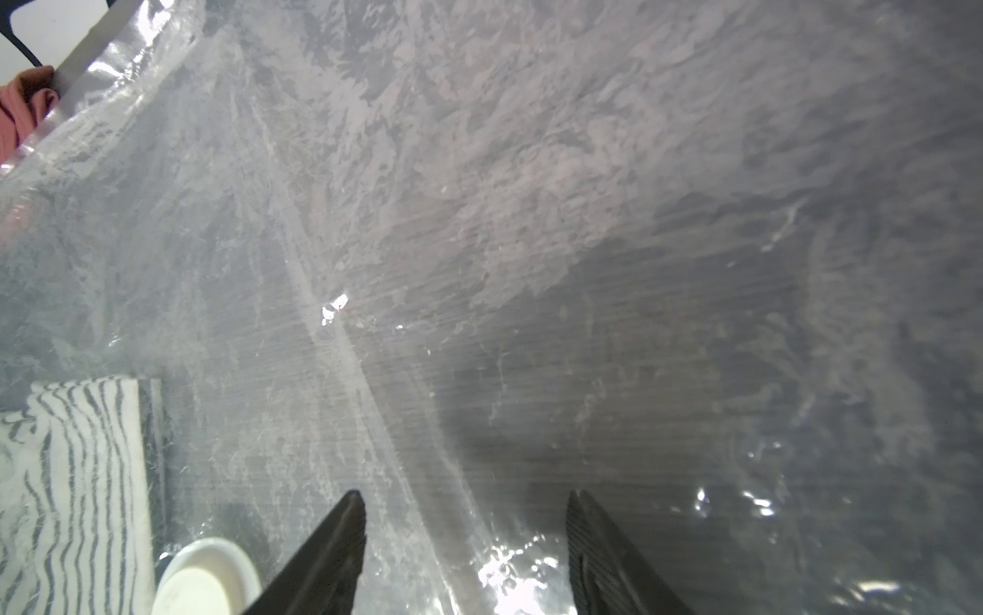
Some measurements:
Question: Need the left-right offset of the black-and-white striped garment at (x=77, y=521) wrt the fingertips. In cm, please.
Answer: 25.7 to the left

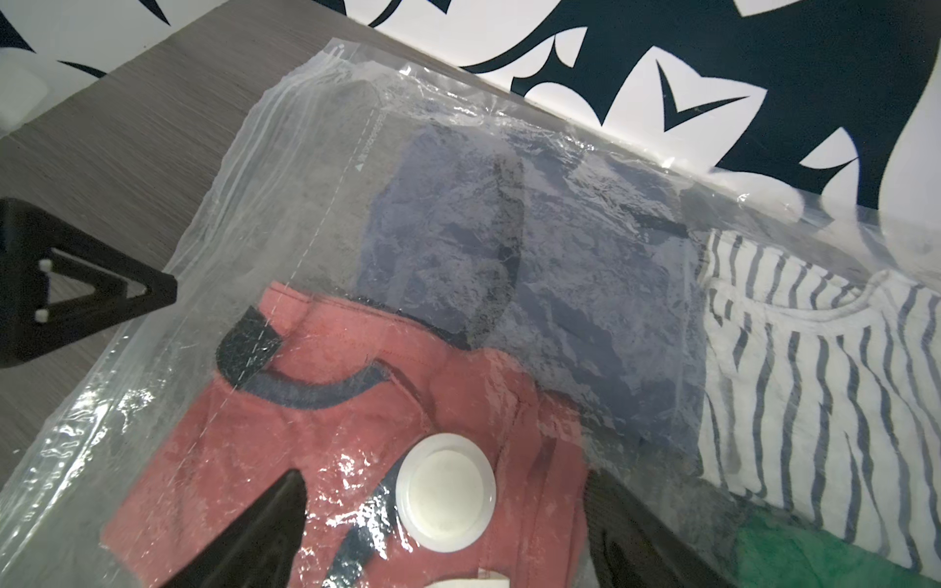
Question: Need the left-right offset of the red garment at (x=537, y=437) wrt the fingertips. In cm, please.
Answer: 5.2 to the right

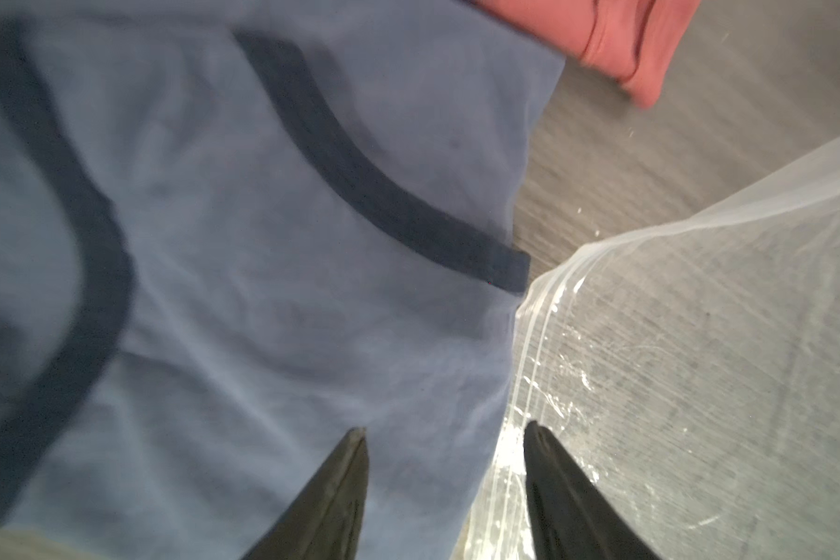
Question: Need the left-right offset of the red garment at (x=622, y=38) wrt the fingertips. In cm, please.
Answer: 8.1 to the right

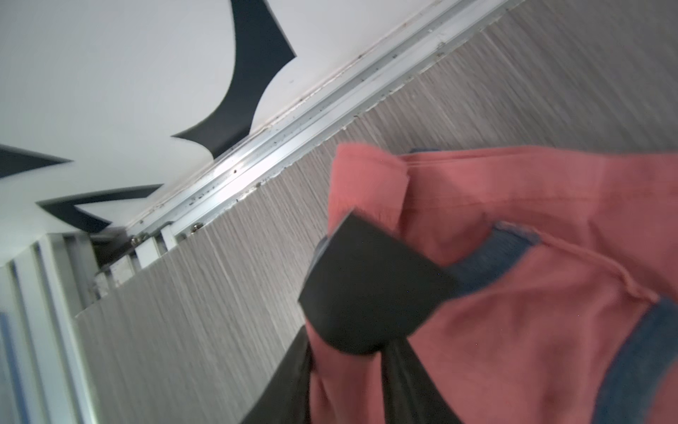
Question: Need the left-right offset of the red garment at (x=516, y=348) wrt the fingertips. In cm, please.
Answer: 9.2 to the right

